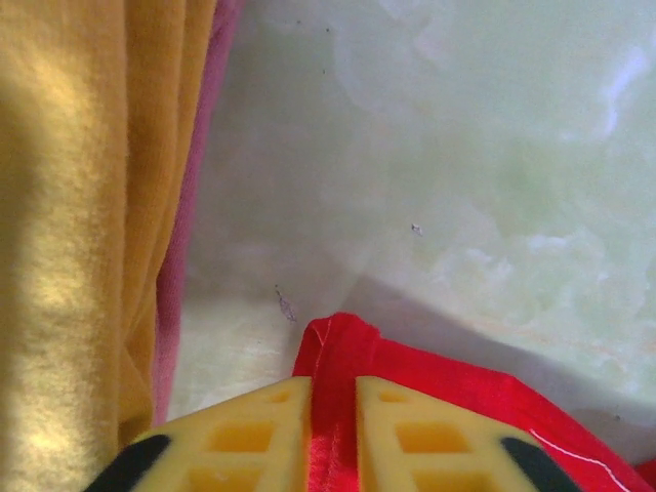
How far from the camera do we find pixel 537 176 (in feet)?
0.405

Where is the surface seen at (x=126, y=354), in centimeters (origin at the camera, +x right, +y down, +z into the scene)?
(-3.6, 1.9, 7.1)

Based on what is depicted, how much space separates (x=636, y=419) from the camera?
14.3 cm

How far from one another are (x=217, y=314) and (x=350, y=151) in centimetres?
6.0

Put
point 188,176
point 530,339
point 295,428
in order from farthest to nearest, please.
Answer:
point 530,339 → point 188,176 → point 295,428

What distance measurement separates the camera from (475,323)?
12.8cm

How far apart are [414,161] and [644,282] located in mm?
91

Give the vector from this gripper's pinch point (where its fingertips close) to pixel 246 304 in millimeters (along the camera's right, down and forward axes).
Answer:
(-25, -13, 22)

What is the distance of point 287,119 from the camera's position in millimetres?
111

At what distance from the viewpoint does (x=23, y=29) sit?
0.040m

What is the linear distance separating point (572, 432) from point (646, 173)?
85 mm

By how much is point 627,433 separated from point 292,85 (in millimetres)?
165

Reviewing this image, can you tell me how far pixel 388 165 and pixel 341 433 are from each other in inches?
2.83

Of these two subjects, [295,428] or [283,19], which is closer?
[295,428]

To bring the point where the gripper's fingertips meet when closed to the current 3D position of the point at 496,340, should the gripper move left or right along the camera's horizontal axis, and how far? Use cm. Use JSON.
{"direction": "right", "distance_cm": 5.4}

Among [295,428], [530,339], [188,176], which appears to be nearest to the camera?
[295,428]

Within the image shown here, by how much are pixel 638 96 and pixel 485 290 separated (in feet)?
0.251

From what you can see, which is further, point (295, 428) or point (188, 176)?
point (188, 176)

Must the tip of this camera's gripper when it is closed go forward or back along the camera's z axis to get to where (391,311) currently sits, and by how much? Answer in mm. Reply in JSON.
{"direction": "forward", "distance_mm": 28}

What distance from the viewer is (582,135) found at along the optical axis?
0.406 feet

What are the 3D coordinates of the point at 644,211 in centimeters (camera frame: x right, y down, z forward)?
(10.4, -1.1, 13.1)

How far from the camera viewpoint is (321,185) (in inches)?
4.51

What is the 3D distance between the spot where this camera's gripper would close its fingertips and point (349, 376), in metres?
0.004

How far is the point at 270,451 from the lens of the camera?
61 millimetres

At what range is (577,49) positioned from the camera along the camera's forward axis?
4.69 inches

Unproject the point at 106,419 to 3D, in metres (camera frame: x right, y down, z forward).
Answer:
(-0.035, 0.027, 0.062)
